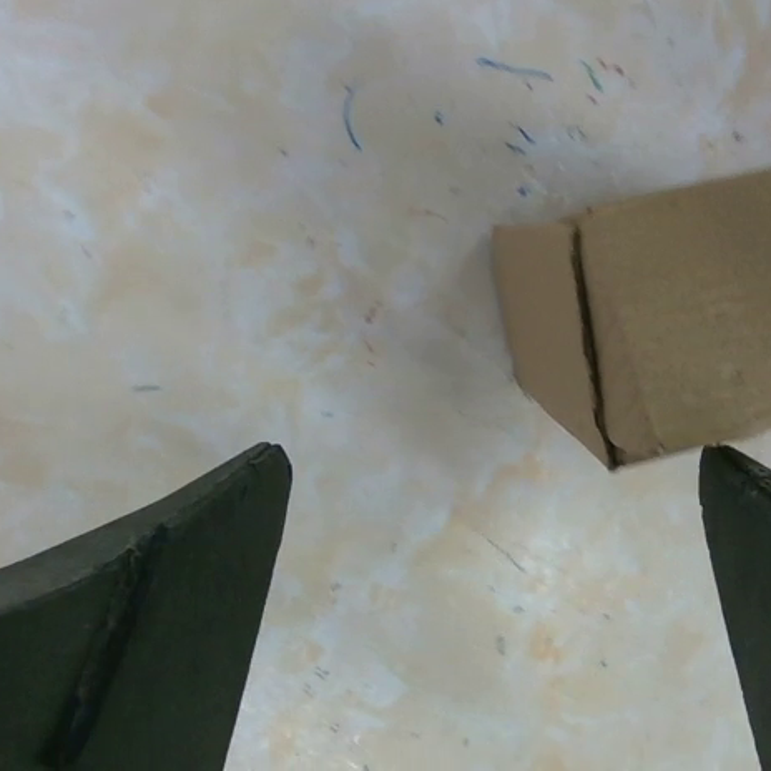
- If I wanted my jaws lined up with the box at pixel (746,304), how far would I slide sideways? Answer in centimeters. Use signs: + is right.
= +4.7
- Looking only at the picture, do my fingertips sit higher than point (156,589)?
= yes
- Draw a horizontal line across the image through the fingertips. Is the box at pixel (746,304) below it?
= no
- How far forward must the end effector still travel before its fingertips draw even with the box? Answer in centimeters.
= 1.3
